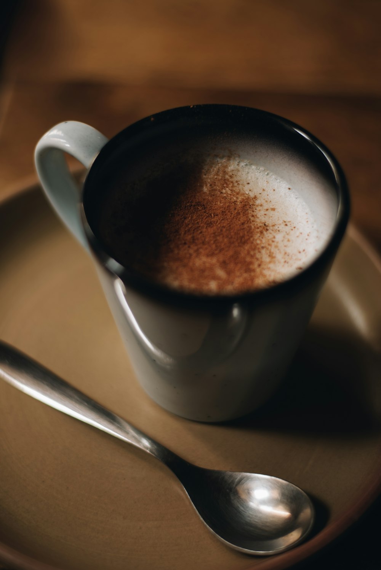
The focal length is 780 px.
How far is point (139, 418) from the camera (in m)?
0.267
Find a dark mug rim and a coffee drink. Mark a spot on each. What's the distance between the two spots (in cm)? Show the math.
Dark mug rim: at (220, 297), depth ≈ 20.9 cm
Coffee drink: at (209, 226), depth ≈ 25.0 cm
Offset in the image plane ≈ 2.3 cm
Depth offset = 25.0 - 20.9 = 4.1 cm
Straight-line distance = sqrt(offset in the image plane^2 + depth offset^2) = sqrt(2.3^2 + 4.1^2) = 4.7 cm
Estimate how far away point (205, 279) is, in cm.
23.5
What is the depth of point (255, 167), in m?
0.268
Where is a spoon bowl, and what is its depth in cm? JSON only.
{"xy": [249, 509], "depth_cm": 24.3}
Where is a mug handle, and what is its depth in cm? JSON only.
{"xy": [60, 172], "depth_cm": 27.0}
